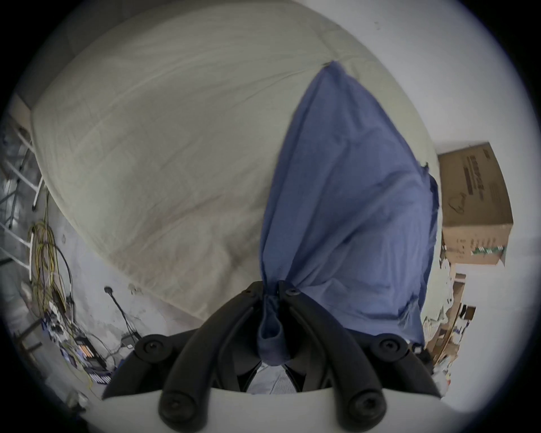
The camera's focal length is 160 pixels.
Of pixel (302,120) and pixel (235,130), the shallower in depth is pixel (235,130).
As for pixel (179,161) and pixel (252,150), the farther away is pixel (252,150).
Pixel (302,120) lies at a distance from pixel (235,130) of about nine centimetres.
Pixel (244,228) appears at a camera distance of fourteen centimetres.
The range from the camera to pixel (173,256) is twelve centimetres.
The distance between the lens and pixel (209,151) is thirteen centimetres.
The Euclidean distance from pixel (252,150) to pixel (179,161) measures seven centimetres.
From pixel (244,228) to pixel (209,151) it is eight centimetres.
